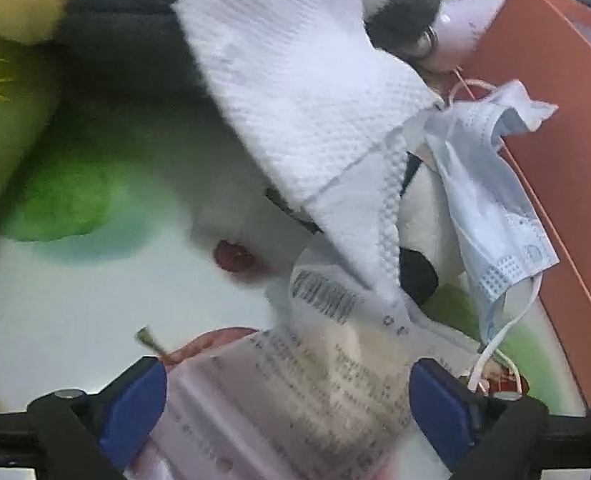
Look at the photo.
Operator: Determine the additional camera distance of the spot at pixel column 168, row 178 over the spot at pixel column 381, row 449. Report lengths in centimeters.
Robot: 6.7 cm
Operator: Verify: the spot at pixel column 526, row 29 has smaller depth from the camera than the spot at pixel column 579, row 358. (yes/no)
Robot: No
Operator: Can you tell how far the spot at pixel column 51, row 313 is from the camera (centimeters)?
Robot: 18.6 cm
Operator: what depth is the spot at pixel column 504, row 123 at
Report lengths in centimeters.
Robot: 21.8 cm
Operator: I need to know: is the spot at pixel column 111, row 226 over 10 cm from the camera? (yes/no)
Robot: Yes
